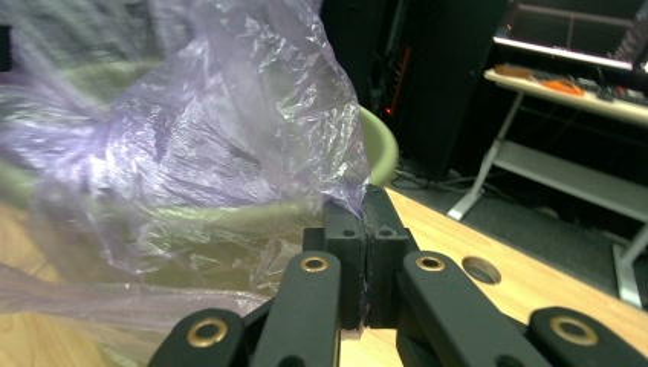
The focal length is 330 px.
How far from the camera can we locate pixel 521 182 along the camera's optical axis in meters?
1.971

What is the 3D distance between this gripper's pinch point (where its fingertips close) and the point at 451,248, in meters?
0.387

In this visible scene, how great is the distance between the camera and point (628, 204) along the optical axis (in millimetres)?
1557

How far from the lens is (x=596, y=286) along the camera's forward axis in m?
1.475

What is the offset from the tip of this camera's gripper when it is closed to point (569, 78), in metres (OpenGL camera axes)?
(1.070, 0.465, -1.333)

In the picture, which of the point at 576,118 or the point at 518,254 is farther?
the point at 576,118

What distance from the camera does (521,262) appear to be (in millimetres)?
453

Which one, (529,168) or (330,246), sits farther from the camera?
(529,168)

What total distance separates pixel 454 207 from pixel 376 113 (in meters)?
0.734

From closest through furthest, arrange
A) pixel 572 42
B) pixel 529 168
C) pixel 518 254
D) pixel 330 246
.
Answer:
pixel 330 246 < pixel 518 254 < pixel 572 42 < pixel 529 168

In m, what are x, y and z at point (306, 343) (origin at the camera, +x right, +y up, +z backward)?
(-0.002, -0.024, -0.049)

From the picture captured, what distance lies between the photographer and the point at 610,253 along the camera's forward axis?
1.717 metres

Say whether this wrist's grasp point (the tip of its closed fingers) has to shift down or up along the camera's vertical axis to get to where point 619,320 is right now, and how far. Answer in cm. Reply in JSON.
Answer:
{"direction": "down", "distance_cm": 15.4}

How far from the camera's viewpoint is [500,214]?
6.139 feet

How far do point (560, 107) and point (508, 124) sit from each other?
0.274m

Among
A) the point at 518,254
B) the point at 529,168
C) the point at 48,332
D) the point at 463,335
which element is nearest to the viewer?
the point at 463,335

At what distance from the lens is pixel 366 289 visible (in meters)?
0.080

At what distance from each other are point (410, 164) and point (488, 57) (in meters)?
0.850

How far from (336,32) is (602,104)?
43.29 inches

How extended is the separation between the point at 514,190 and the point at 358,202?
222.6cm

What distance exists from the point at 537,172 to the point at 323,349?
6.596 feet

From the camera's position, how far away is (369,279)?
8.0cm

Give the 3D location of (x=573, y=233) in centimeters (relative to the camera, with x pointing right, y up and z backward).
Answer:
(138.9, -27.6, -182.7)

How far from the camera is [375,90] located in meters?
2.034

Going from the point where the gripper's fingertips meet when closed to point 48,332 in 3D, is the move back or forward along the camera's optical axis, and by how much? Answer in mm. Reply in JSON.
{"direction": "forward", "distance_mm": 151}

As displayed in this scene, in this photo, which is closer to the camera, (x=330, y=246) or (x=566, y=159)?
(x=330, y=246)

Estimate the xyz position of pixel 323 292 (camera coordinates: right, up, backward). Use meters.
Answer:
(0.000, -0.020, -0.060)
